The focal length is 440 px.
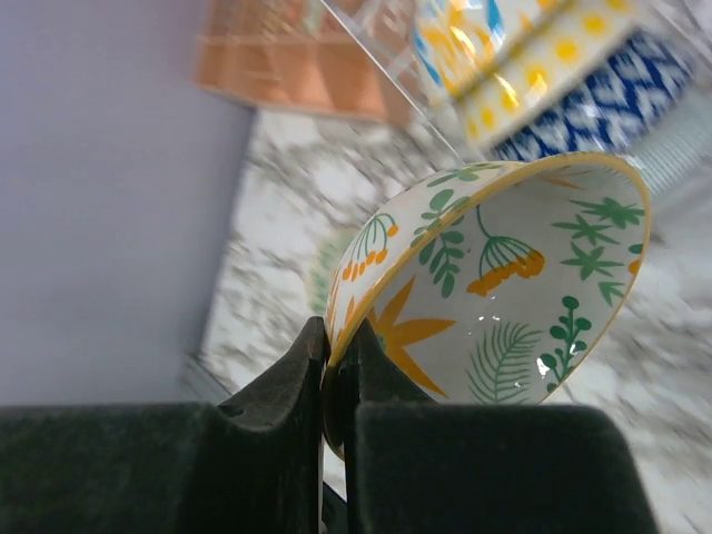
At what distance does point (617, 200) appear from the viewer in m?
0.15

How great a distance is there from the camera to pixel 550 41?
20.4 cm

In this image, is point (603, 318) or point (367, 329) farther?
point (603, 318)

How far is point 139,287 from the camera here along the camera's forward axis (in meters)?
0.66

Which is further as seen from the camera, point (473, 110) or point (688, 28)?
point (688, 28)

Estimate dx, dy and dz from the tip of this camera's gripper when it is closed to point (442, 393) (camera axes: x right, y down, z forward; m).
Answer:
(0.042, 0.033, 0.032)

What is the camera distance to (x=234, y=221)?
683mm

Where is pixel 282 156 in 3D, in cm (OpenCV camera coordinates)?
(-10.7, -15.8, 61.6)

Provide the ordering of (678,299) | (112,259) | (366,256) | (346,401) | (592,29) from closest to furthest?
(346,401) < (366,256) < (592,29) < (678,299) < (112,259)

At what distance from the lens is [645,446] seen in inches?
12.66

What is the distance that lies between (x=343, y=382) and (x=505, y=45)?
18.5 centimetres

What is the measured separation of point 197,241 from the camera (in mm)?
699

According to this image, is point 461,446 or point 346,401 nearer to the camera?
point 461,446

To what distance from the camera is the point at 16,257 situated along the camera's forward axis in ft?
1.74

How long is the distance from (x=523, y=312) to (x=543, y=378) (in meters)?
0.03

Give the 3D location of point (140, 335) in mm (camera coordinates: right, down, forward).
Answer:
(-340, 104, 680)

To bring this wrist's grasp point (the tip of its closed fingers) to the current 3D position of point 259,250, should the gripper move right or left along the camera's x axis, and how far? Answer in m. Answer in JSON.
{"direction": "left", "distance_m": 0.136}

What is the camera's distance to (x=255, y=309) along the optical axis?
636 millimetres

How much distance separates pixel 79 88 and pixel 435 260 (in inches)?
21.71

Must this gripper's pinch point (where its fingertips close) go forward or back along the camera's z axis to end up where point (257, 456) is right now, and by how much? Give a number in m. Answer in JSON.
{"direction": "back", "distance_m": 0.104}

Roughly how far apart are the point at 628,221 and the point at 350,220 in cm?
38.9

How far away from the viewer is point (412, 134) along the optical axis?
0.47m

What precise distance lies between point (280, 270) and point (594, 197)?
19.40 inches

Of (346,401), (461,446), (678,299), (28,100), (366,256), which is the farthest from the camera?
(28,100)

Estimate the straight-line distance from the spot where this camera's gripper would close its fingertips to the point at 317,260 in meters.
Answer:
0.41

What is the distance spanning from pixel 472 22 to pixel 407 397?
7.82 inches

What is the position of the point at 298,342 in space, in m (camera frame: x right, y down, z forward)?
(-0.016, 0.019, 0.116)
